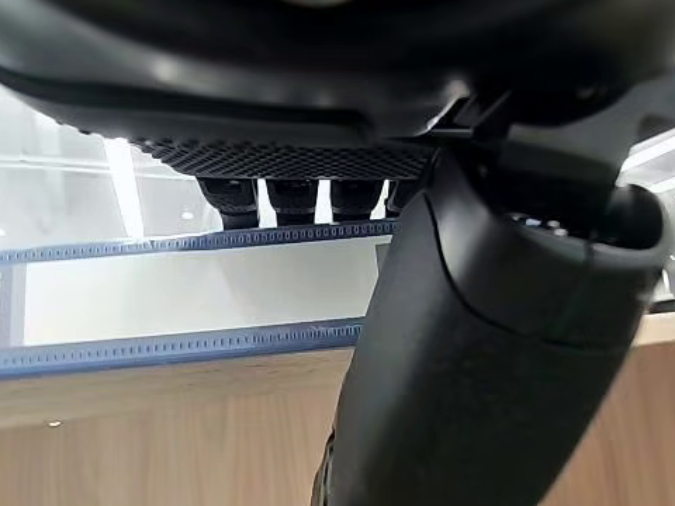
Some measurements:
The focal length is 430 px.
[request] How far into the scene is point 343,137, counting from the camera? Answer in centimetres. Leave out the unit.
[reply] 6.1
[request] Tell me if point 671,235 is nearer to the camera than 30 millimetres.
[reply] No
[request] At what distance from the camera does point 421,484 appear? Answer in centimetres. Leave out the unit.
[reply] 6.8
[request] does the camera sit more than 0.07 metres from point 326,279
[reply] Yes
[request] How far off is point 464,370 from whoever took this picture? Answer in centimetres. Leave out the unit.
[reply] 6.1
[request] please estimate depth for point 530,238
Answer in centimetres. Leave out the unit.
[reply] 5.2
